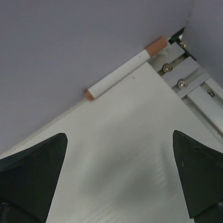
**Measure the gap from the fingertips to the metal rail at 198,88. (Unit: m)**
Around 0.13 metres

